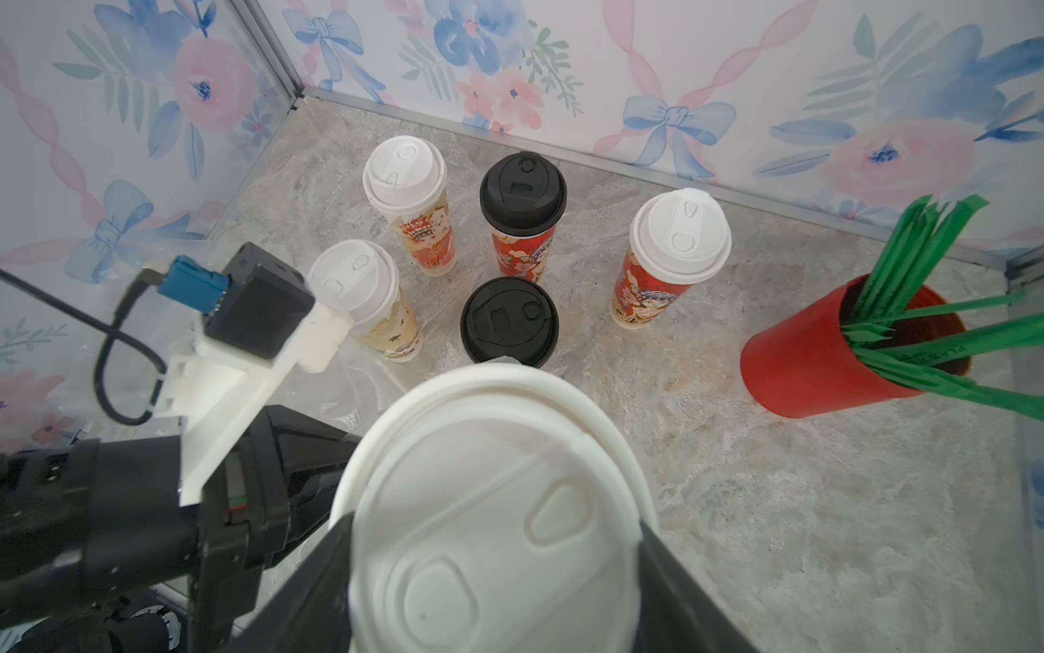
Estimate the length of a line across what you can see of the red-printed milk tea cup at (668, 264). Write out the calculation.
Real size ≈ 8.2 cm
Edge pixels: (634, 218), (687, 290)
Size in pixels = √((687 − 634)² + (290 − 218)²) = 89 px
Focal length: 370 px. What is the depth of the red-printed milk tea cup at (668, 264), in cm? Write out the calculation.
Depth = focal length × real size / size in pixels = 370 × 8.2 / 89 = 34.1 cm
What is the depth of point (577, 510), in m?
0.09
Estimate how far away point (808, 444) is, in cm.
43.9
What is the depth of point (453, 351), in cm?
50.8
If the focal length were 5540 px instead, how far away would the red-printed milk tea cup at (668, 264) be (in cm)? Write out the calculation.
Depth = focal length × real size / size in pixels = 5540 × 8.2 / 89 = 510.4 cm
